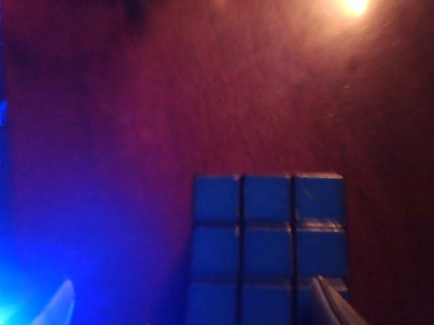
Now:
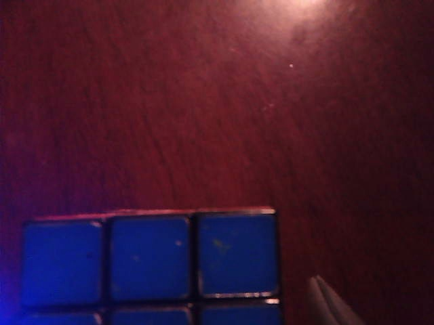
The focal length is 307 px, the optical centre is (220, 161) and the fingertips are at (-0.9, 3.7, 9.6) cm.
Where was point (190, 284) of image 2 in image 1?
[290, 215]
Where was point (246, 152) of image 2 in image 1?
[310, 148]
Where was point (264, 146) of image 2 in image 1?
[324, 145]
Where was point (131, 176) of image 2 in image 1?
[226, 162]
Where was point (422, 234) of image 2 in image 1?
out of view
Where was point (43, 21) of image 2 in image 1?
[167, 51]
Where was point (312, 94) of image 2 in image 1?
[362, 108]
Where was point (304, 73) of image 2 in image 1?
[356, 92]
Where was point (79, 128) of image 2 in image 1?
[190, 127]
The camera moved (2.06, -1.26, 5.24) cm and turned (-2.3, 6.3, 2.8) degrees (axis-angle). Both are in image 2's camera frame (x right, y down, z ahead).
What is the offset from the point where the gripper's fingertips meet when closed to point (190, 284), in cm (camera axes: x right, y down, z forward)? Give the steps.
Same point in image 1: (290, 215)
Lens distortion: small
With the camera's turn undone = (290, 215) rotated by (2.3, -6.3, -2.8) degrees = (257, 199)
Disparity in y = 199 - 284 = -85 px
Pixels from centre = 199 - 161 = 38 px
Depth = (focal length · move down - pixels from centre · move ahead) / disparity = (307 · (-1.26) - 38 · 5.24) / (-85) = (-386.82 - 199.12) / (-85) = -585.94 / (-85) = 6.9 cm
Right of the camera = (x - centre x) · depth / focal length = (190 - 220) · 6.9 / 307 = -0.7 cm
Down from the camera = (y - centre y) · depth / focal length = (284 - 161) · 6.9 / 307 = 2.8 cm
From the fingertips = (right, down, depth) - fingertips = (-0.7, 2.8, 6.9) - (-0.9, 3.7, 9.6) = (0.2, -0.9, -2.7) cm
Between the fingers? no
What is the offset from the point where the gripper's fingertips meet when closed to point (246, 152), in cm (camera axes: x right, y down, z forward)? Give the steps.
Same point in image 1: (310, 148)
Lens distortion: small
With the camera's turn undone = (310, 148) rotated by (2.3, -6.3, -2.8) degrees = (274, 133)
Disparity in x = 274 - 246 = 28 px
Pixels from centre = 274 - 220 = 54 px
Depth = (focal length · move right - pixels from centre · move ahead) / disparity = (307 · 2.06 - 54 · 5.24) / 28 = (632.42 - 282.96) / 28 = 349.46 / 28 = 12.5 cm
Right of the camera = (x - centre x) · depth / focal length = (246 - 220) · 12.5 / 307 = 1.1 cm
Down from the camera = (y - centre y) · depth / focal length = (152 - 161) · 12.5 / 307 = -0.4 cm
From the fingertips = (right, down, depth) - fingertips = (1.1, -0.4, 12.5) - (-0.9, 3.7, 9.6) = (2.0, -4.1, 2.9) cm
Between the fingers? no
